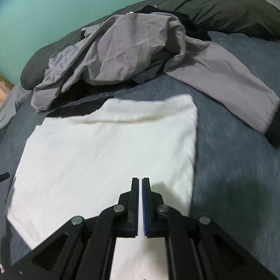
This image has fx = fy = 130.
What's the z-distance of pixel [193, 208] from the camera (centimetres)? 13.0cm
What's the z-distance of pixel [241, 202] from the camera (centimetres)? 11.0cm
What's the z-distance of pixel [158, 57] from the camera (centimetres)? 27.6cm
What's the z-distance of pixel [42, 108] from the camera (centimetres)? 37.6cm
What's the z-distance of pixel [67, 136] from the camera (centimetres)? 25.9cm
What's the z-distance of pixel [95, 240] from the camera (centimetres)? 4.9cm
